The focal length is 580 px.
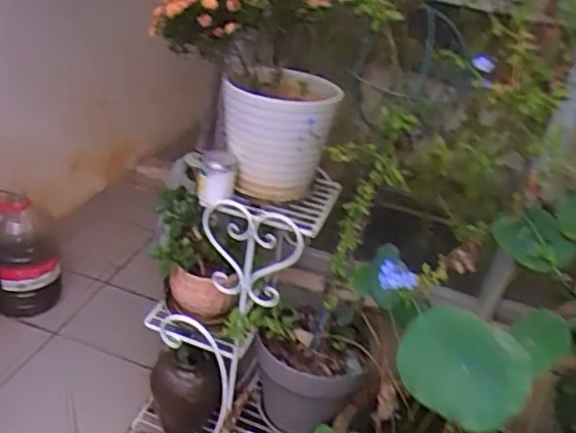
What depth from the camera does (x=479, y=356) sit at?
30.04 inches

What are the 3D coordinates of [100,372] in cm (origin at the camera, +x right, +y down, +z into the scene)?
(-58.5, 48.5, 181.2)

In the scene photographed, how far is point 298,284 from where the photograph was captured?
1.536m

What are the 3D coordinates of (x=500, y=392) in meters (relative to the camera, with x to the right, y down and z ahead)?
(0.269, 0.223, 0.745)

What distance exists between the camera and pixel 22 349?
182.9 cm

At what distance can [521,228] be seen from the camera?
3.458 ft

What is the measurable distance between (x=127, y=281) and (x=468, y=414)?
162.8cm

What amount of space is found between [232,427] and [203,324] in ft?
0.930

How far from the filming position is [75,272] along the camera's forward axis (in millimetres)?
2124

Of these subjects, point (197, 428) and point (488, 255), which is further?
point (197, 428)

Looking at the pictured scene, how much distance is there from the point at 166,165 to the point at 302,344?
146.9 centimetres

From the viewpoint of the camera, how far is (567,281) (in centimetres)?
104.2

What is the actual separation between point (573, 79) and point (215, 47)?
0.695 metres

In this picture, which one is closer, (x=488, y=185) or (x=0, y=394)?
(x=488, y=185)

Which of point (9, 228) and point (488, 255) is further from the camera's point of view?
point (9, 228)

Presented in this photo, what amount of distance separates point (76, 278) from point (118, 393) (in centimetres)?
54.5

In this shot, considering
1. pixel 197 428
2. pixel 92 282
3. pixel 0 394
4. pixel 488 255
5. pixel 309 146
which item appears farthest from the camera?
pixel 92 282

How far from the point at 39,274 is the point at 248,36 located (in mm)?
1177

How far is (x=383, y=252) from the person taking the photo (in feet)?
3.984

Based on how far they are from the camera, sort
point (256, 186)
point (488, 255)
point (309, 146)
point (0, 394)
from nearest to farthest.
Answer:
point (309, 146) < point (256, 186) < point (488, 255) < point (0, 394)

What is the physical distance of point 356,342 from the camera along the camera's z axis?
1307mm

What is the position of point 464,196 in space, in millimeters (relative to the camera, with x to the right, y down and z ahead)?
(453, -51, 1510)

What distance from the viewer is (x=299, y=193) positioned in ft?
3.828
